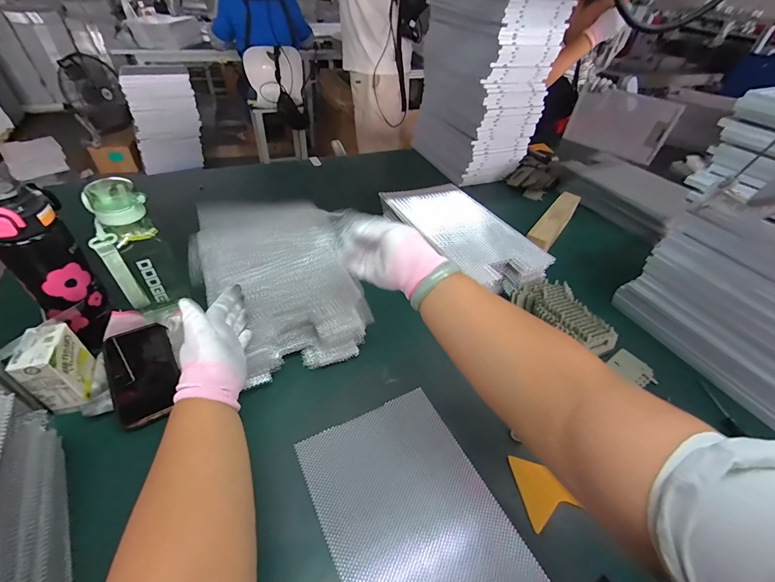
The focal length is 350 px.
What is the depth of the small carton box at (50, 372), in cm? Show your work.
Edge pixels: (20, 336), (89, 401)
True span ≈ 12.1 cm
Span in the image = √((89 − 20)² + (401 − 336)²) = 95 px
Depth = focal length × true span / span in the image = 350 × 12.1 / 95 = 44.6 cm
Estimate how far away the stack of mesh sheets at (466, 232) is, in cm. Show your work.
Edge pixels: (379, 194), (554, 261)
True span ≈ 39.7 cm
Span in the image = √((554 − 379)² + (261 − 194)²) = 187 px
Depth = focal length × true span / span in the image = 350 × 39.7 / 187 = 74.3 cm
